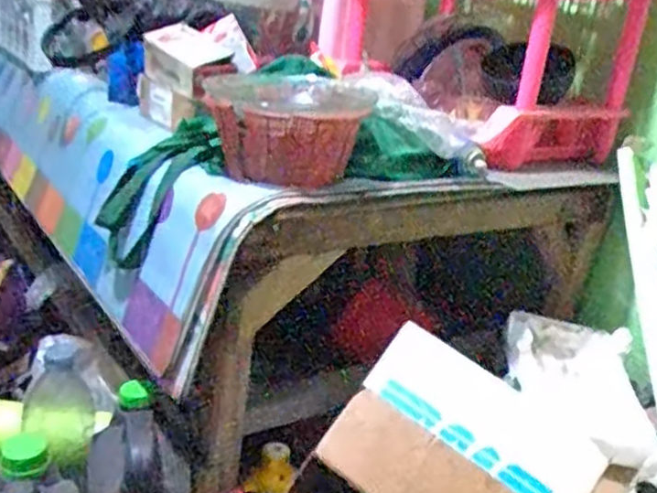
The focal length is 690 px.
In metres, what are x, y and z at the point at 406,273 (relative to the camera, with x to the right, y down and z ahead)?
(0.113, 0.040, 1.002)

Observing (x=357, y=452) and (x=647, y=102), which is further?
(x=647, y=102)

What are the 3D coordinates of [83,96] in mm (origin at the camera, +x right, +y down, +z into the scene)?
(-446, -274, 1270)

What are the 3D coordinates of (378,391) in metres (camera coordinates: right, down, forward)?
(0.058, 0.166, 0.802)

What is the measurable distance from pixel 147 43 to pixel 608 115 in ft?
2.412

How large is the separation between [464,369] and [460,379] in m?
0.017

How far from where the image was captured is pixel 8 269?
1.264 metres

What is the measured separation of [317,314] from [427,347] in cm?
17.4

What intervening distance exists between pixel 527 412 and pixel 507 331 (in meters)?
0.345

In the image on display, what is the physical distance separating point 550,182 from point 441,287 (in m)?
0.228

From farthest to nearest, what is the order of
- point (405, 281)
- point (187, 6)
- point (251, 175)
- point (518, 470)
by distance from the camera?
1. point (187, 6)
2. point (405, 281)
3. point (251, 175)
4. point (518, 470)

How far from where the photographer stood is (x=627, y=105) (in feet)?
3.619

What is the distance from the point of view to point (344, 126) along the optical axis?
0.805 metres

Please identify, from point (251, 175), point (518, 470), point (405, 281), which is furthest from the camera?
point (405, 281)

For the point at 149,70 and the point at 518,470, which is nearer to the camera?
the point at 518,470

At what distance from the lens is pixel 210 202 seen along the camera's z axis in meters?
0.808

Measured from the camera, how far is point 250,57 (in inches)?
42.21

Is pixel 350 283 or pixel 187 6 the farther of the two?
pixel 187 6

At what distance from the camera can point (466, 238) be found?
1018mm

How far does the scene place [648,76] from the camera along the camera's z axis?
1084 millimetres

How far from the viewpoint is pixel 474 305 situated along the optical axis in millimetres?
1125

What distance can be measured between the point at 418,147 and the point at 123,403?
50.5 centimetres

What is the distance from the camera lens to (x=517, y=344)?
1.082 metres
